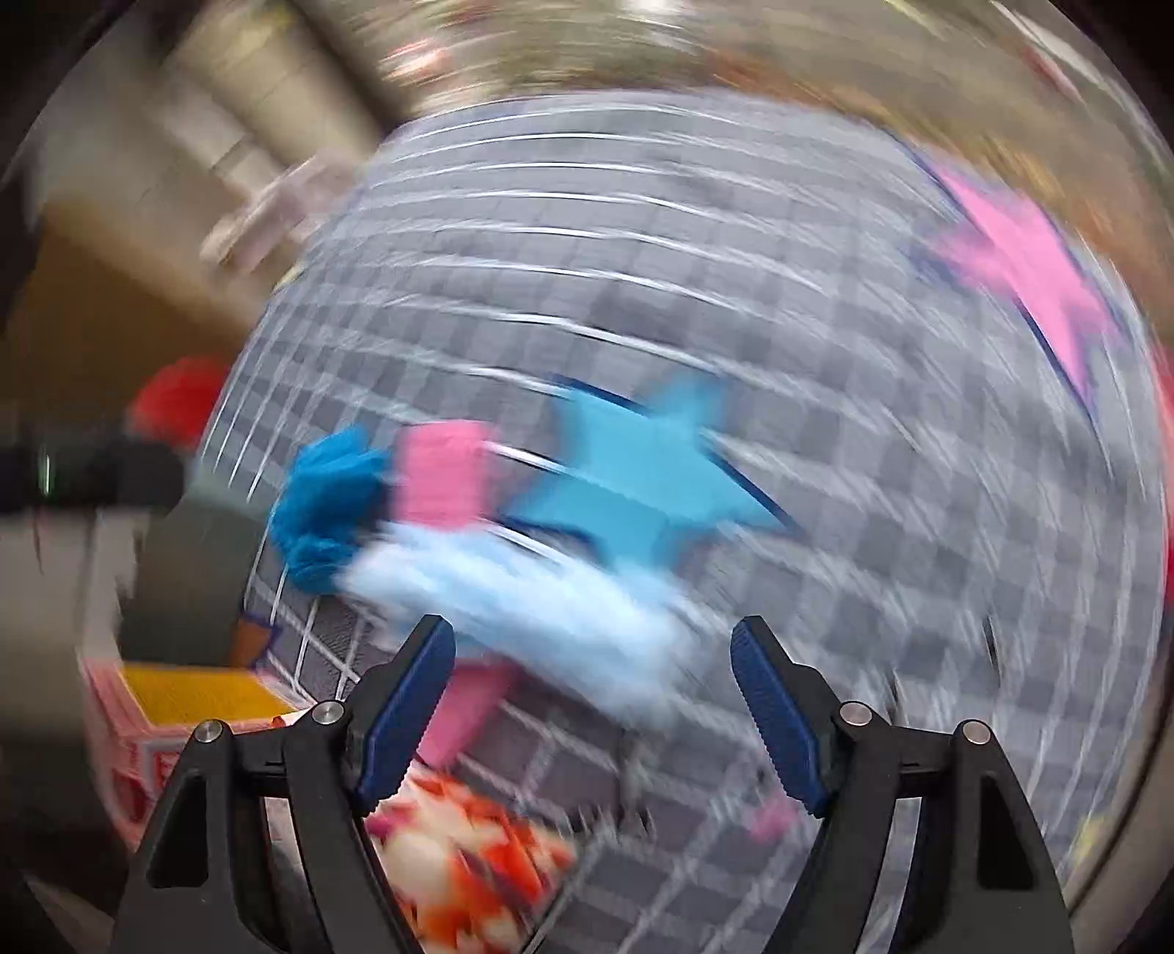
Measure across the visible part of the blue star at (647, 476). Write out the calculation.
Real size ≈ 7.8 cm
Opposite edges: (645, 408), (650, 567)
Apparent size = sqrt((650 - 645)^2 + (567 - 408)^2) = 159 px
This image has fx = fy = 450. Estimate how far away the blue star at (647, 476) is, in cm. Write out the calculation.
Distance from the camera = focal length * real size / apparent size = 450 * 7.8 / 159 = 22.1 cm
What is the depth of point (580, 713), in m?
0.194
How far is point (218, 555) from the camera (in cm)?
26.9
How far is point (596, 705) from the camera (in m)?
0.192
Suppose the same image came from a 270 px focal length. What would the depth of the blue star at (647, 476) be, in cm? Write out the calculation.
Distance from the camera = focal length * real size / apparent size = 270 * 7.8 / 159 = 13.2 cm
